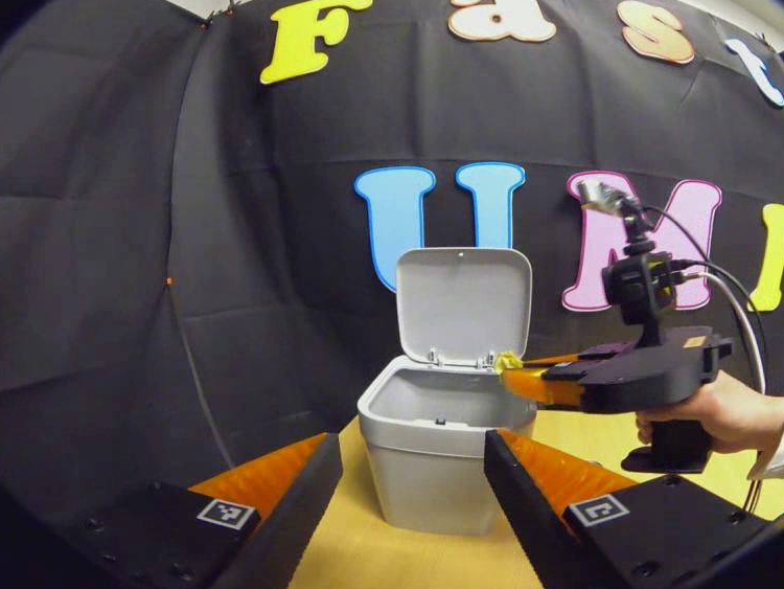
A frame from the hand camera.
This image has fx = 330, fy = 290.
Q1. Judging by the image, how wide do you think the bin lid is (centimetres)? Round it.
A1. Probably around 19 cm.

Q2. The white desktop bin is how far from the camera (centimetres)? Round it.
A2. The white desktop bin sits about 53 cm away.

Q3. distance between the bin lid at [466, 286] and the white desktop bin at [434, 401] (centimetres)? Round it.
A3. 24 cm

